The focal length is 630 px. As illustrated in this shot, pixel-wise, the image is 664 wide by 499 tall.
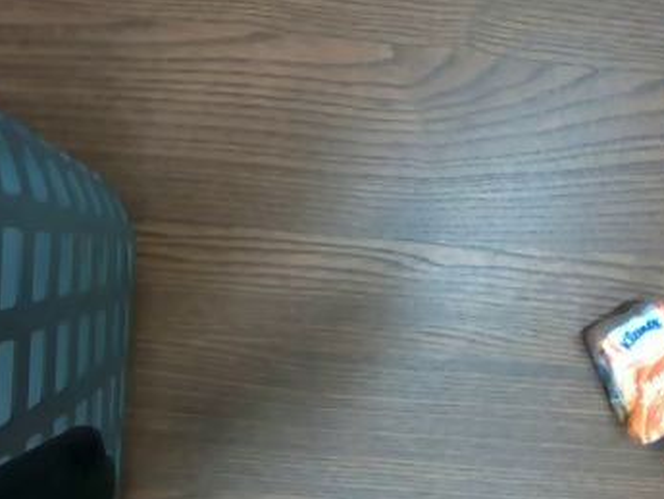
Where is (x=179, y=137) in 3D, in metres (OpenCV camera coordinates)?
(-0.091, -0.069, 0.398)

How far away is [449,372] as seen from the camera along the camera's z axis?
39.0 centimetres

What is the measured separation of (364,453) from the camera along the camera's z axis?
1.289 feet

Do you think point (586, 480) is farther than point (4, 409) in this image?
Yes

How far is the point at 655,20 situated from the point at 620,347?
8.48 inches

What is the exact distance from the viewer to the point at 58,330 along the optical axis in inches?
10.01

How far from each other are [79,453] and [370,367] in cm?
31.2

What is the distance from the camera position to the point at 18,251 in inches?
8.50

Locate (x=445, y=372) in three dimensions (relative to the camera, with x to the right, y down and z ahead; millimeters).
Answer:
(72, 78, 390)

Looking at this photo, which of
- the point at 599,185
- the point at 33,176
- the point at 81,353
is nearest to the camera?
the point at 33,176

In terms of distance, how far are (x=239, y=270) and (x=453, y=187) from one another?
0.142 m

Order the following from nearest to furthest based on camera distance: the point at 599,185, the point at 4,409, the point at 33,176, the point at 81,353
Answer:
the point at 4,409 → the point at 33,176 → the point at 81,353 → the point at 599,185

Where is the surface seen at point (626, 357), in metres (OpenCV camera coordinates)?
(0.176, 0.065, 0.356)

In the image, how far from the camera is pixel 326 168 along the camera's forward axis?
394 millimetres

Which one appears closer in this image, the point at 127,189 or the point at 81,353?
the point at 81,353

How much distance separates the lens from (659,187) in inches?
15.08

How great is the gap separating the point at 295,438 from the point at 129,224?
0.536 feet

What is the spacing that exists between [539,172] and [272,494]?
262 mm

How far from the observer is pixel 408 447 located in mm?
392

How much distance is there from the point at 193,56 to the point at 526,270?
24.7 cm

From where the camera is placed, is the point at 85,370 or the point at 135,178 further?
the point at 135,178

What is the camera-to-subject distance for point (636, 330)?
35.7 cm

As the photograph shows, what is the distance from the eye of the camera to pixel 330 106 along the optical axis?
0.394m
